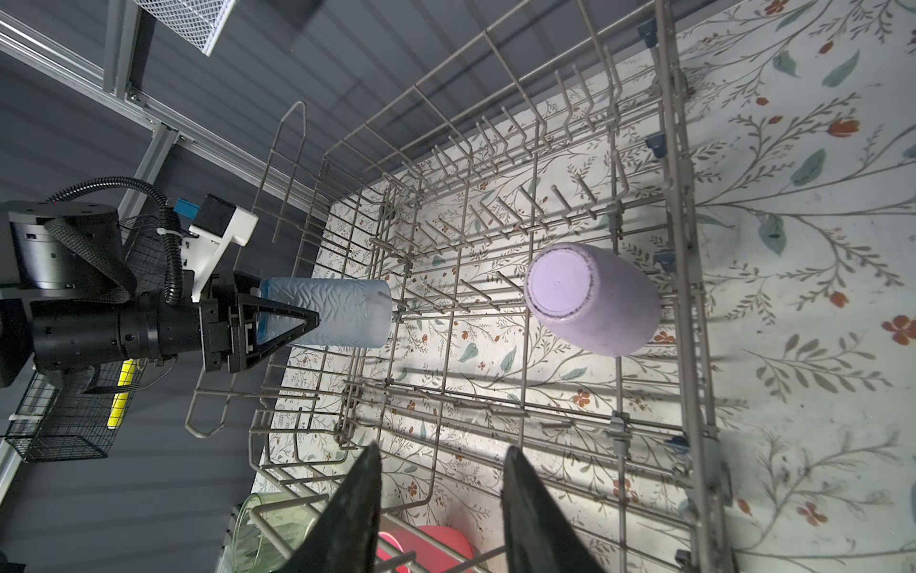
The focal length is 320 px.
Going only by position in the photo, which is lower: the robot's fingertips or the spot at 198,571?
The spot at 198,571.
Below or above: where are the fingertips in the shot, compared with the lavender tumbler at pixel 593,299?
Below.
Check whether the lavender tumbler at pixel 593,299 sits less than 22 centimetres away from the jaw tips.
Yes.
